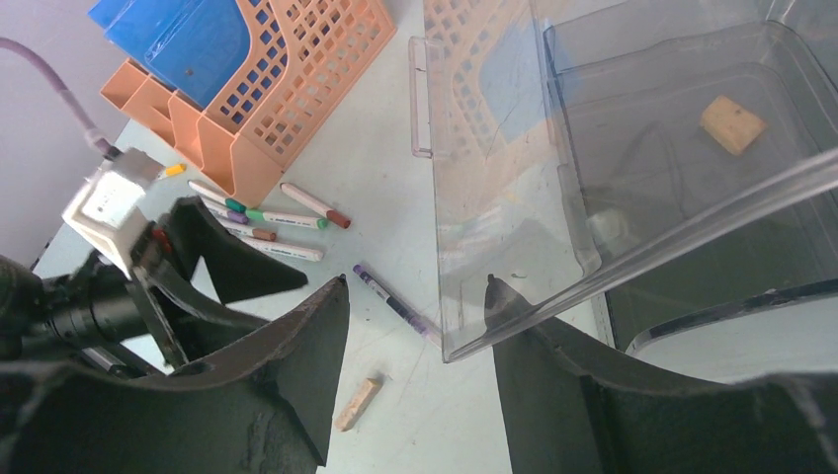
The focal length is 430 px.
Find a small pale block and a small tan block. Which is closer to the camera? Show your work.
Small pale block: pixel (371, 385), depth ≈ 40.5 cm
Small tan block: pixel (731, 123), depth ≈ 30.6 cm
Depths: 30.6 < 40.5
Closer: small tan block
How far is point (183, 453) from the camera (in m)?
0.052
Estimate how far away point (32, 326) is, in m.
0.268
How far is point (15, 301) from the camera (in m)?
0.251
